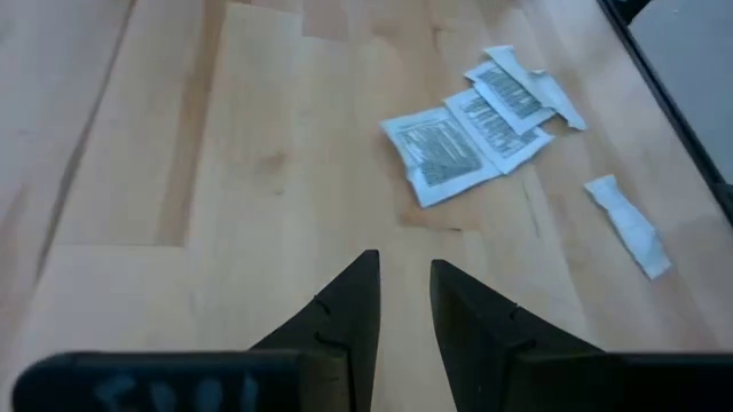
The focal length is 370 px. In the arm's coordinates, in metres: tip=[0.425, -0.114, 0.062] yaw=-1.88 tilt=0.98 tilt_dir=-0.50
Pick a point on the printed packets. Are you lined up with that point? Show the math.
Printed packets: at (470, 126)
Where the gripper would land if it went straight down: (364, 320)
Error right in the picture ≈ 0.057 m
Error up in the picture ≈ 0.113 m
Picture right, in the arm's axes = (cos(yaw), sin(yaw)) = (cos(-1.88), sin(-1.88)) = (-0.304, -0.953)
Picture up, in the arm's axes = (-sin(yaw), cos(yaw)) = (0.953, -0.304)
Move = error right × picture right + error up × picture up = 0.057 × (-0.304, -0.953) + 0.113 × (0.953, -0.304) = (0.090, -0.089) m
Goal = tip + move = (0.425, -0.114) + (0.090, -0.089) = (0.515, -0.203) m
Distance to move = √(0.090² + (-0.089)²) = 0.127 m
Lined up (within 0.02 m)? 0.127 ≥ 0.02, so no
